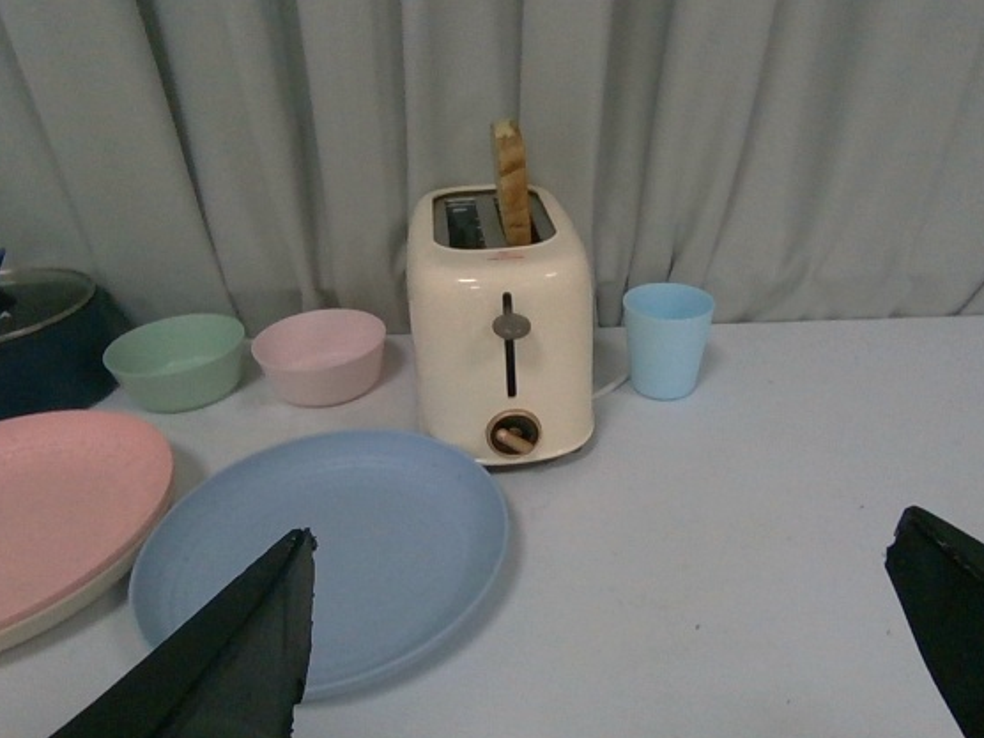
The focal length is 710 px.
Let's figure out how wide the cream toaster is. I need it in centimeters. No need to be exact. About 13cm.
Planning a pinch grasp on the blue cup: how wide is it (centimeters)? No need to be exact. About 7cm.
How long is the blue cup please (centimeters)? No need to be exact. About 11cm.
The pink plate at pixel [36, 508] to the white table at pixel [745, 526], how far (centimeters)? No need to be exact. About 50cm.
